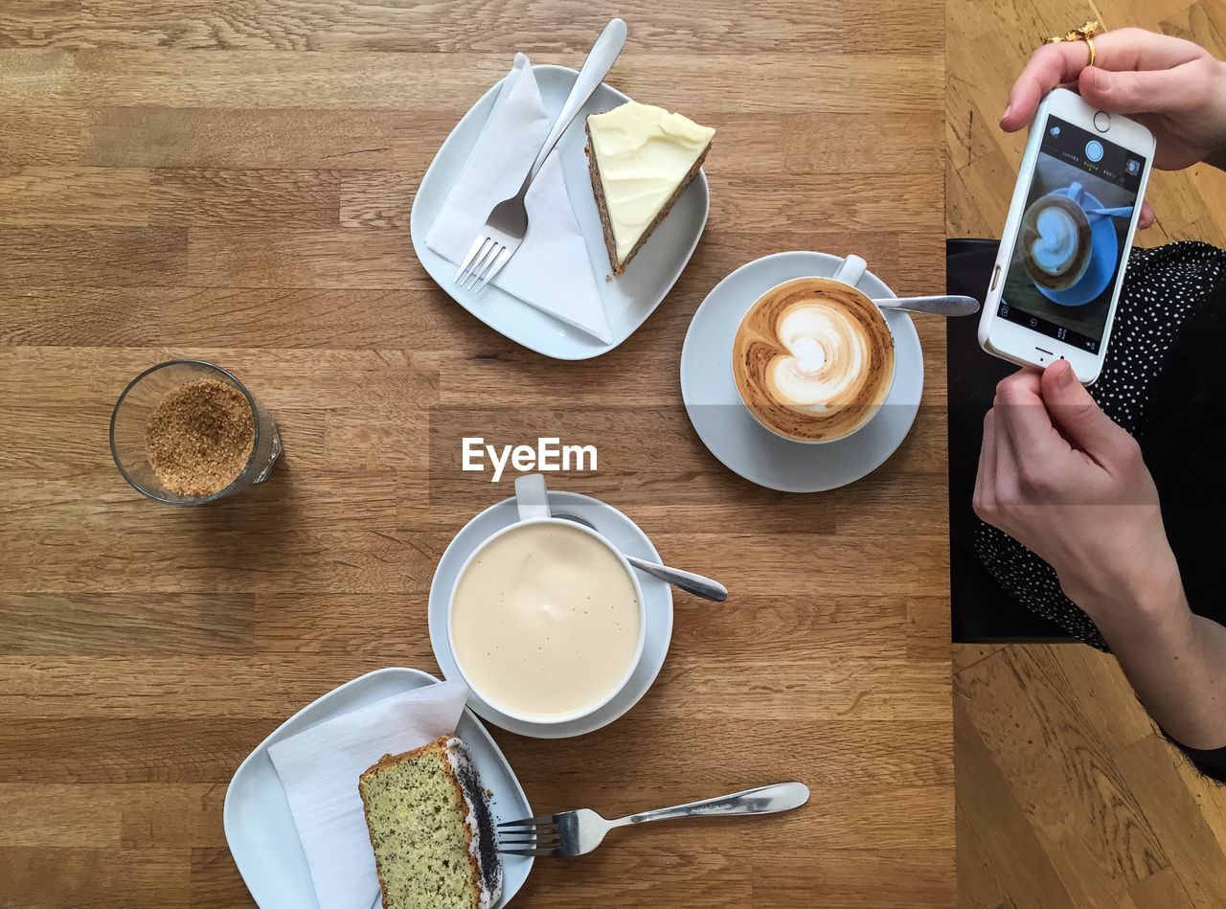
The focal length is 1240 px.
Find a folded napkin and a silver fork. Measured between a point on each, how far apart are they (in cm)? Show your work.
Folded napkin: at (546, 204), depth ≈ 72.8 cm
Silver fork: at (596, 827), depth ≈ 69.7 cm
Difference in the image plane ≈ 35.8 cm
Depth difference = 72.8 − 69.7 = 3.1 cm
Distance = √(difference in the image plane² + depth difference²) = √(35.8² + 3.1²) = 35.9 cm
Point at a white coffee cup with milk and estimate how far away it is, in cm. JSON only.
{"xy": [546, 616], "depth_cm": 67.6}
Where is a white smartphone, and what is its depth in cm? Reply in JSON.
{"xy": [1068, 238], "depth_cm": 67.1}
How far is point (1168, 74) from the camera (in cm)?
67.1
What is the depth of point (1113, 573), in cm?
65.7
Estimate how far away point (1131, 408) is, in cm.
70.5
